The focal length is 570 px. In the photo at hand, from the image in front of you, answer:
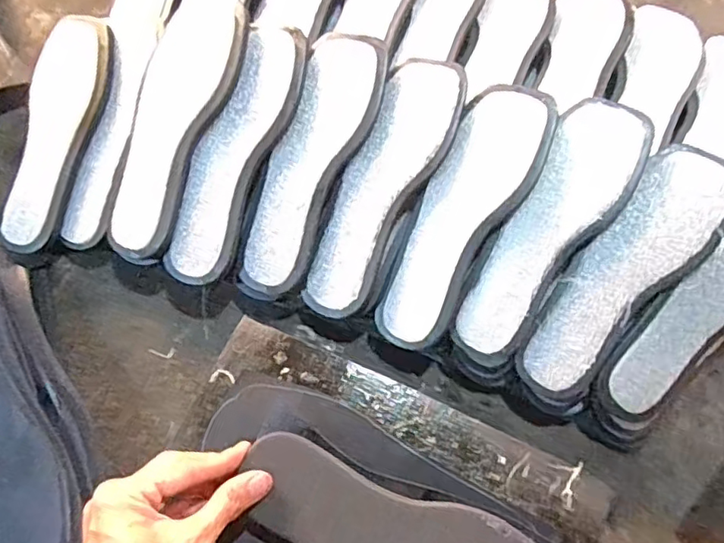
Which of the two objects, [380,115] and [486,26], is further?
[486,26]

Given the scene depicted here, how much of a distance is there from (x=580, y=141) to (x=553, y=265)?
0.347 feet

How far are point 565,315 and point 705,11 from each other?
453 millimetres

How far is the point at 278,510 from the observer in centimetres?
40.7

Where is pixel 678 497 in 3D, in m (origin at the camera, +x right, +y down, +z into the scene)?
(0.279, 0.199, 0.502)

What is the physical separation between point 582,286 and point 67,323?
1.512 ft

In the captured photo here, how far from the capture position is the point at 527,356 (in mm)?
484

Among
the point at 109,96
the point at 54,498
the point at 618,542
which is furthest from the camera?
the point at 109,96

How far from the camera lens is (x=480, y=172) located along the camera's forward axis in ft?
1.582

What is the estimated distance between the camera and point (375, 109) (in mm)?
493

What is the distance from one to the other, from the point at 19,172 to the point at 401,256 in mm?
363

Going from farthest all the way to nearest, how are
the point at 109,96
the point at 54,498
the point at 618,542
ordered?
the point at 109,96 > the point at 618,542 > the point at 54,498

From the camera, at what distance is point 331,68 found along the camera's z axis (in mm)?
503

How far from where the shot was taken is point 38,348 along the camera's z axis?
47.9 cm

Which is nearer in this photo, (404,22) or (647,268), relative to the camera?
(647,268)

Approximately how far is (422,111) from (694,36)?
30.0 centimetres

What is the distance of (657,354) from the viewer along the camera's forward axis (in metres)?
0.472

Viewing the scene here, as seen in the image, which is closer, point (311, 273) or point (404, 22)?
point (311, 273)

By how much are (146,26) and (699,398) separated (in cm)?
63.3

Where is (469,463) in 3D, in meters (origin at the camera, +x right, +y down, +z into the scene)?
(0.084, 0.151, 0.448)

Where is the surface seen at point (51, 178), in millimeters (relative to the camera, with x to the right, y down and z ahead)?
(-288, -86, 529)

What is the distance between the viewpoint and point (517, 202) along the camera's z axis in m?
0.475

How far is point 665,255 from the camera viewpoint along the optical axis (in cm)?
46.2
